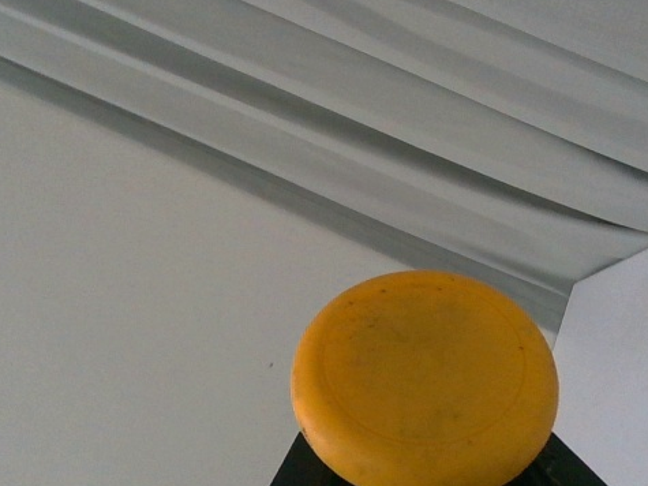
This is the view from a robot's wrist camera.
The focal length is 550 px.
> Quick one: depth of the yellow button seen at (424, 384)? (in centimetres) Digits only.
6.9
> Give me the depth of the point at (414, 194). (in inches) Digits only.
29.7
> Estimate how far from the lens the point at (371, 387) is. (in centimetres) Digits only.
6.9
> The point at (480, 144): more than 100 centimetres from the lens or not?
no
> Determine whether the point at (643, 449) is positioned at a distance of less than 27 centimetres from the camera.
no
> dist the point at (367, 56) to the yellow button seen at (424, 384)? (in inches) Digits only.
19.9
